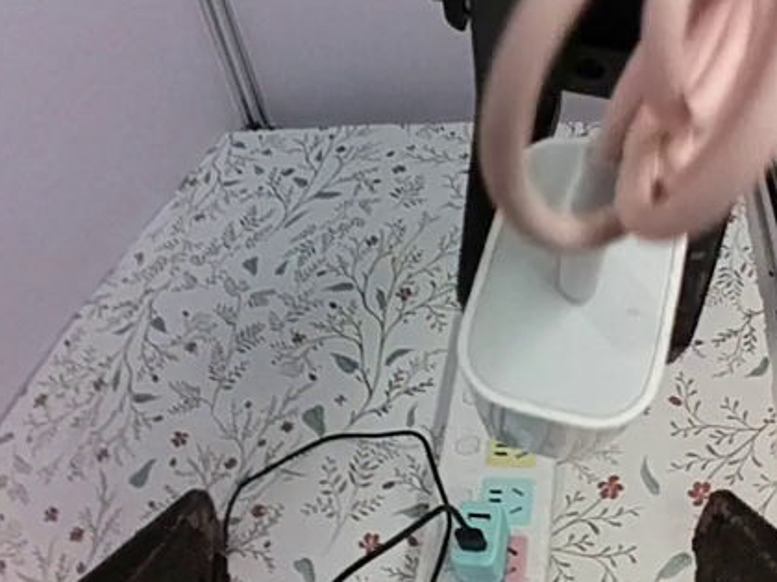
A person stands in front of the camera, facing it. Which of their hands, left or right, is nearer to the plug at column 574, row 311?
Left.
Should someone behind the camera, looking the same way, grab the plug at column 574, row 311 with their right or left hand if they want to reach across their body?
Left.
